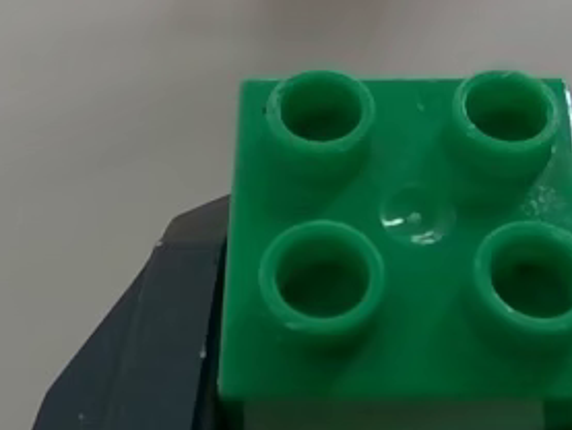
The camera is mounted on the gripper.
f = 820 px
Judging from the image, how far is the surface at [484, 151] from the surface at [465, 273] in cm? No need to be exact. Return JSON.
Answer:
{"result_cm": 1}
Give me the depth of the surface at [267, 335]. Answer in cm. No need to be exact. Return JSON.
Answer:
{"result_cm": 7}
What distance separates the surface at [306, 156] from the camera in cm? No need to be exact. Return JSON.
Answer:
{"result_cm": 7}
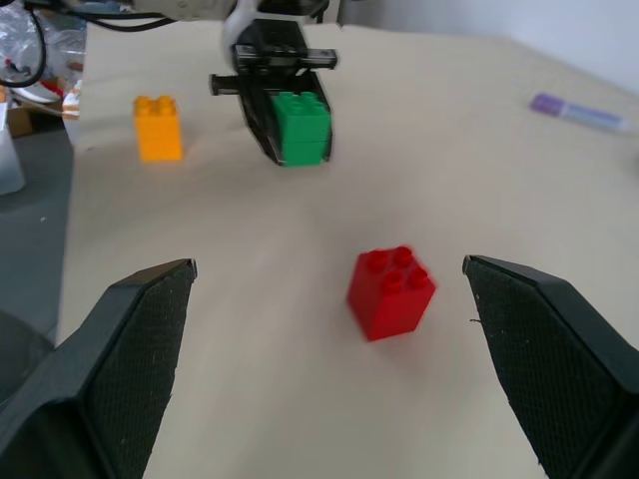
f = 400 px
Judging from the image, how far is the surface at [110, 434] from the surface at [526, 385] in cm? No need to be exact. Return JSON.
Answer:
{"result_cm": 7}
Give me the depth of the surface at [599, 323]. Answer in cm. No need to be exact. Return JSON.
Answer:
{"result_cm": 7}
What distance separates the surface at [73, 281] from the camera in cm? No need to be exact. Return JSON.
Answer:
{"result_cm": 22}
